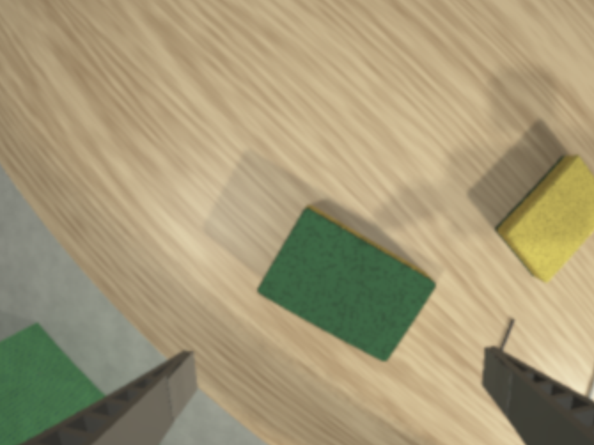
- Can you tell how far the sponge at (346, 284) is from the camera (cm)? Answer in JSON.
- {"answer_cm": 29.6}
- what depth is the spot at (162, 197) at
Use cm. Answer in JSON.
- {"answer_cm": 33.8}
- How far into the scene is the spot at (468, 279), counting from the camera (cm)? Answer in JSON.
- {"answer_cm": 32.6}
